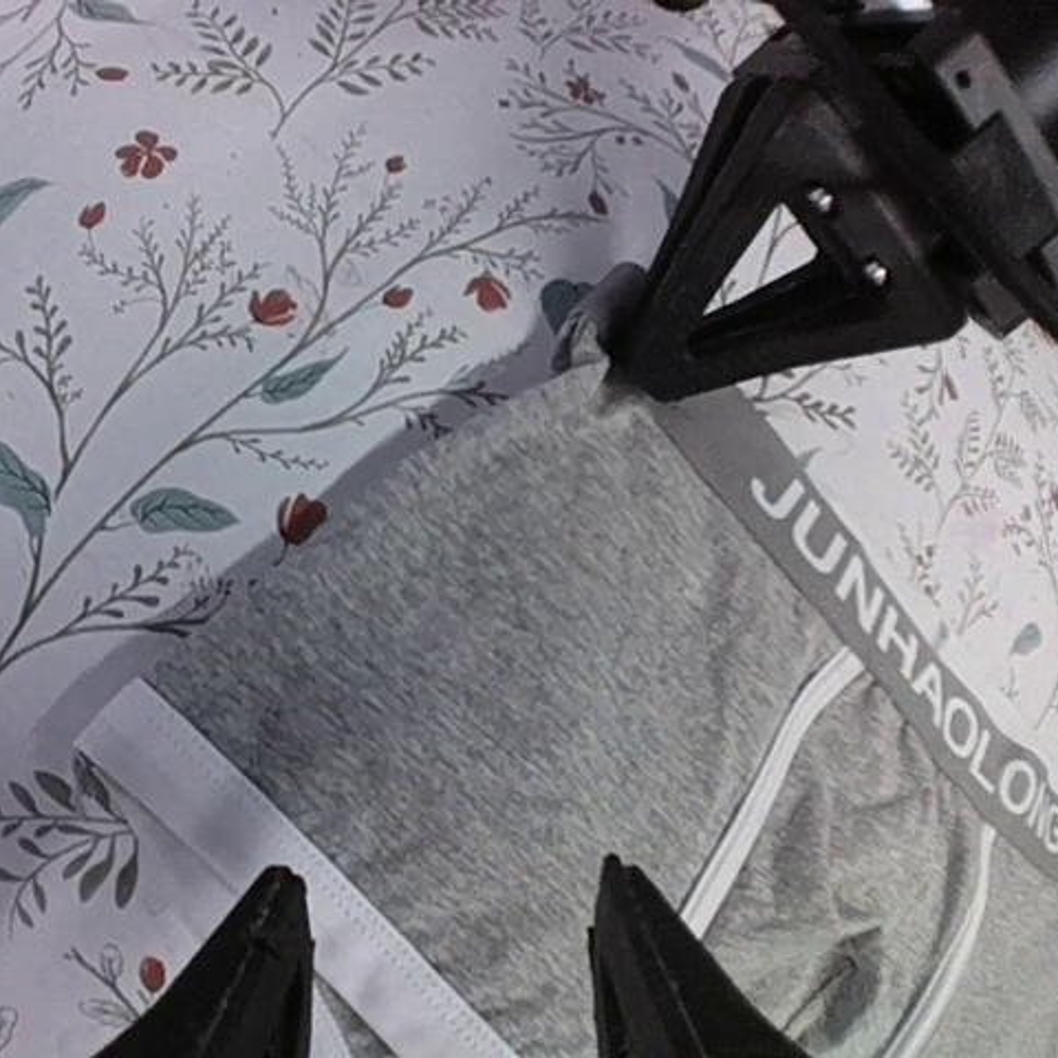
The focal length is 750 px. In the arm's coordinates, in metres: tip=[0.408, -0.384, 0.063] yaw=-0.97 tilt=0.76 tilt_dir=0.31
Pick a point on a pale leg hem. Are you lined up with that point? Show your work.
Pale leg hem: at (267, 849)
Going straight down, the gripper lands at: (381, 841)
Offset right in the picture ≈ -0.023 m
Offset up in the picture ≈ -0.002 m
Picture right, in the arm's axes = (cos(yaw), sin(yaw)) = (cos(-0.97), sin(-0.97)) = (0.565, -0.825)
Picture up, in the arm's axes = (-sin(yaw), cos(yaw)) = (0.825, 0.565)
Move = offset right × picture right + offset up × picture up = -0.023 × (0.565, -0.825) + (-0.002) × (0.825, 0.565) = (-0.015, 0.018) m
Goal = tip + move = (0.408, -0.384) + (-0.015, 0.018) = (0.393, -0.366) m
Distance to move = √((-0.015)² + 0.018²) = 0.023 m
Lined up (within 0.02 m)? 0.023 ≥ 0.02, so no
